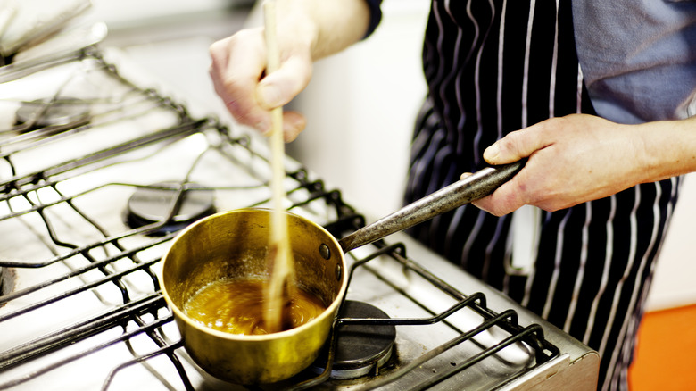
Edge to edge, the brass saucepan spans thirteen centimetres.
The real-world length of the burner cap at pixel [162, 203] comes to approximately nine centimetres.
When the brass saucepan is compared to the saucepan handle at pixel [435, 203], the one with the greater longest dimension is the brass saucepan.
Looking at the burner cap at pixel [162, 203] and the saucepan handle at pixel [435, 203], the one further back is the burner cap.
